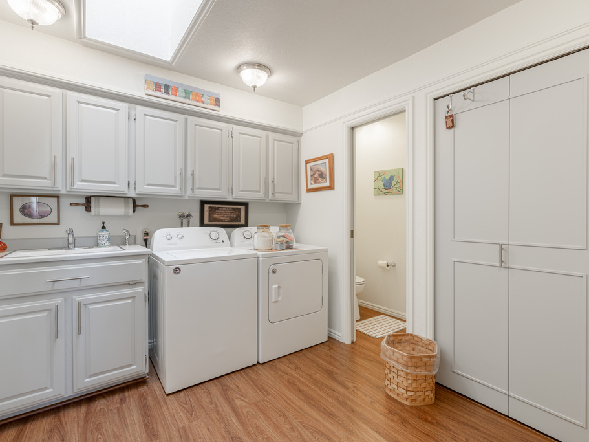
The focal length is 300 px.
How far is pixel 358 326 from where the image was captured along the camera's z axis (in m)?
3.30

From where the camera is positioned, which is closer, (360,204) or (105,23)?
(105,23)

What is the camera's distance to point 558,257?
162cm

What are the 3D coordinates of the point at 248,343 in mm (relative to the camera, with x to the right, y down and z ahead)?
(-373, 985, 2398)

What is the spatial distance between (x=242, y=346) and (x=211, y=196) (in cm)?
132

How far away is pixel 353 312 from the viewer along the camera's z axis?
292 cm

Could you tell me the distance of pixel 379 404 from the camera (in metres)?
1.93

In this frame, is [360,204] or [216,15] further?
[360,204]

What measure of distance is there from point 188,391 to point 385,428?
1.30m

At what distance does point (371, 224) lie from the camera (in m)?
3.94

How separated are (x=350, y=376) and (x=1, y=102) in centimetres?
302

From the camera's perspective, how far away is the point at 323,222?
309 cm

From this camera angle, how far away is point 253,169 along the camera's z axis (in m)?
2.99

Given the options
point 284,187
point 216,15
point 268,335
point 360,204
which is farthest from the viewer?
point 360,204

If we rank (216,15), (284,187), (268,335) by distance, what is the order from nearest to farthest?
1. (216,15)
2. (268,335)
3. (284,187)

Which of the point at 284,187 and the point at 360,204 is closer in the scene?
the point at 284,187

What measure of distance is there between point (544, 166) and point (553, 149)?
93mm

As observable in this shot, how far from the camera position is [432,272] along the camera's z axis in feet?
7.09

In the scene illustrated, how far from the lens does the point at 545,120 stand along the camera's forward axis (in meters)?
1.66

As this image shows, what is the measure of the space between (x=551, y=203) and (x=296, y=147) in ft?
7.49

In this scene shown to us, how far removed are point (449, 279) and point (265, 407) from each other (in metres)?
1.50

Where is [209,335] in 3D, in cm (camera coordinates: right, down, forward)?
(-63, 84, 219)

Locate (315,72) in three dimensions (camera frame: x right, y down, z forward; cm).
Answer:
(18, -128, 257)
